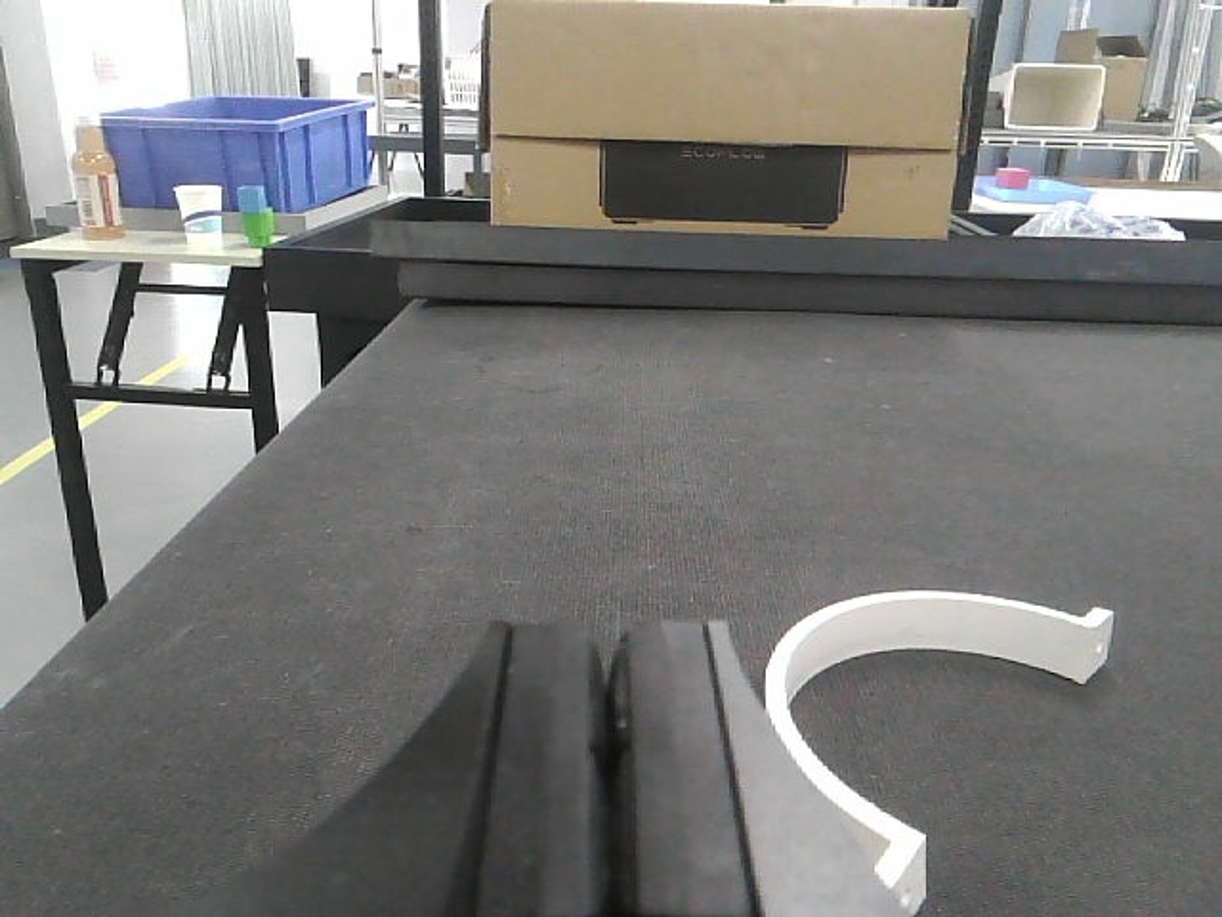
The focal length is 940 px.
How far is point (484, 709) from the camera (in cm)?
9.4
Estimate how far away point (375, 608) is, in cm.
43.0
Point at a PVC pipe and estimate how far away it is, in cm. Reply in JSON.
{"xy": [917, 612], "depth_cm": 40.2}
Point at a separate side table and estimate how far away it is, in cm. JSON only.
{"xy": [115, 247], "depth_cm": 136.8}
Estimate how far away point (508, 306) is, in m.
0.956
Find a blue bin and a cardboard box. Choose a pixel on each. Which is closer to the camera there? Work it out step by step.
Blue bin: pixel (231, 151), depth ≈ 144.7 cm
Cardboard box: pixel (726, 86), depth ≈ 90.2 cm
Compare the depths: 90.2 < 144.7
Answer: cardboard box
